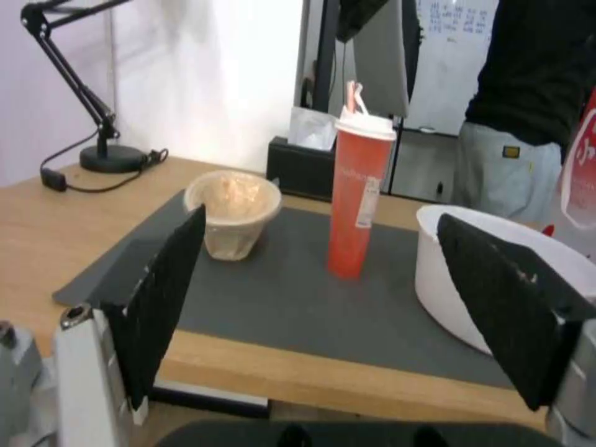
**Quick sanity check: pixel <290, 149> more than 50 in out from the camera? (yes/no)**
no

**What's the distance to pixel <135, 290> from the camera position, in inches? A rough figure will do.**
3

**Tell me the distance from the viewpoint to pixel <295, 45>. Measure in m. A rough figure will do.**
0.84

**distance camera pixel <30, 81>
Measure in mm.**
859

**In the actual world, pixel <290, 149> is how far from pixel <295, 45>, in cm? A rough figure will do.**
25

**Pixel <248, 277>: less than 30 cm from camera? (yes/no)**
no

